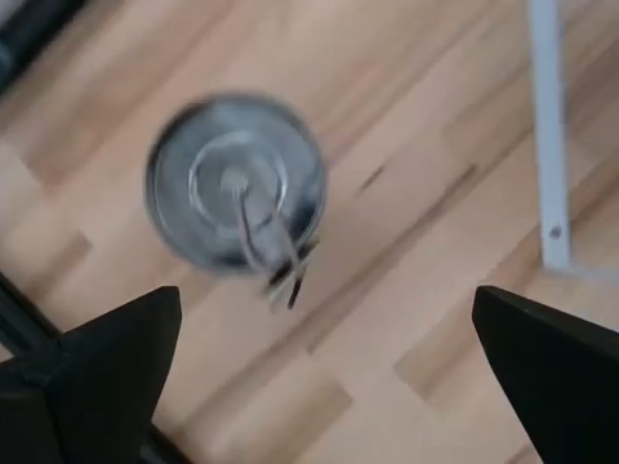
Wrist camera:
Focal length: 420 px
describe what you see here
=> a blurry view past two black gripper fingers of a round grey metal object with thin pieces sticking out of it, next to a thin white strip.
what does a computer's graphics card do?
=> it handles the work of drawing images and video for the screen.
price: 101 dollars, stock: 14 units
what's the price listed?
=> 101 dollars
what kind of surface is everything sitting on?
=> it's a light wooden surface with a pattern of planks in different shades.
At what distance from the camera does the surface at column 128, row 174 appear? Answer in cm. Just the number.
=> 25.8
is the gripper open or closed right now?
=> it's open
